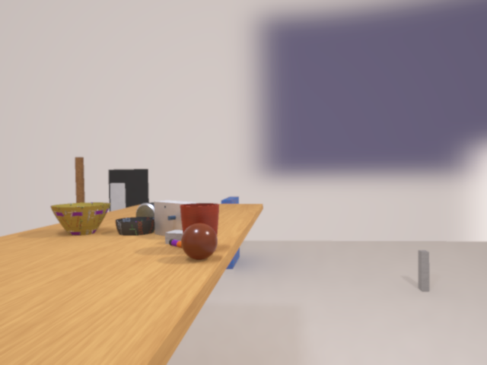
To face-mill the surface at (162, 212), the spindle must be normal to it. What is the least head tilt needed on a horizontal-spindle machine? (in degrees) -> 0
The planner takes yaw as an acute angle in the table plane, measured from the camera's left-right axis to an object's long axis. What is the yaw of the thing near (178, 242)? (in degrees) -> 48
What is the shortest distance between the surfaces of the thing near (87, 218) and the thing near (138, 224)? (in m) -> 0.034
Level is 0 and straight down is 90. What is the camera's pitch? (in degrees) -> 2
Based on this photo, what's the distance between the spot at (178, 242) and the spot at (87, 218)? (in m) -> 0.316
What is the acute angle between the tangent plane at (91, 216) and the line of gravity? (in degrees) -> 27
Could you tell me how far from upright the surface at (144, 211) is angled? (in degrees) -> 0
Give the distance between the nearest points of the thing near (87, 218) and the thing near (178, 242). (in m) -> 0.269
